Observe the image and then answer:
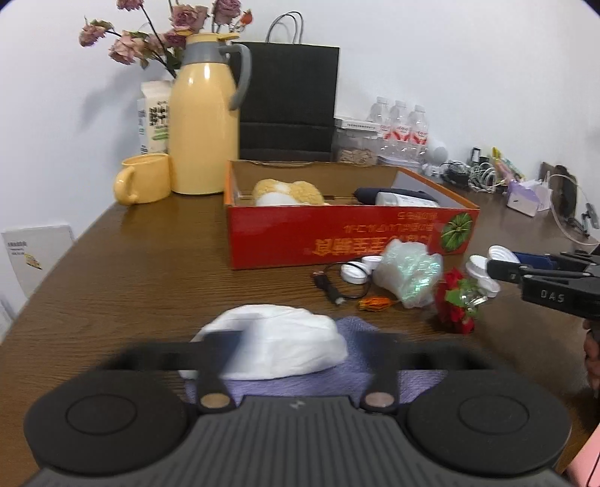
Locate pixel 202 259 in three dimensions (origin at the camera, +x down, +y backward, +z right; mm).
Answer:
(10, -304, -109)

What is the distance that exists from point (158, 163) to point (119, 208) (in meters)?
0.109

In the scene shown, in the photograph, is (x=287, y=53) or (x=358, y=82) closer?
(x=287, y=53)

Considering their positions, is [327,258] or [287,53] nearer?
[327,258]

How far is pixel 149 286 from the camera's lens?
9.96 inches

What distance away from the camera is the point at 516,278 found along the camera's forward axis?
0.188 metres

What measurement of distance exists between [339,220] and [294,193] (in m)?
0.113

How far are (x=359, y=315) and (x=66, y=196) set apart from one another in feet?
3.031

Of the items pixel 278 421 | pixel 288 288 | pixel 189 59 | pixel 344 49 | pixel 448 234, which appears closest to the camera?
pixel 278 421

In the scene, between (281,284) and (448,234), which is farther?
(448,234)

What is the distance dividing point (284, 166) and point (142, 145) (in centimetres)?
33.9

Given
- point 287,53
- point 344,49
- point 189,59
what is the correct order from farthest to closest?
point 344,49 → point 287,53 → point 189,59

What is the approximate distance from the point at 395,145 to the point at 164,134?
0.594 m

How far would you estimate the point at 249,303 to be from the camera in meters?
0.245

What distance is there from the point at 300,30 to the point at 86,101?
630 millimetres

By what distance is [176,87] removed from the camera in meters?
0.406

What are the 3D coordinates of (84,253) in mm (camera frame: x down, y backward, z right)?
(4, -294, -286)

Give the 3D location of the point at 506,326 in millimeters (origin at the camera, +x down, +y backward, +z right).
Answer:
(79, -225, 217)

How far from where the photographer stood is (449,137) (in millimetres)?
777

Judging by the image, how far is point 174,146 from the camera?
1.489 feet

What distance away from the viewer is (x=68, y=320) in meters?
0.192

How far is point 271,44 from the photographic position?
0.505m

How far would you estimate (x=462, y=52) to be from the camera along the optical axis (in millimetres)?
631
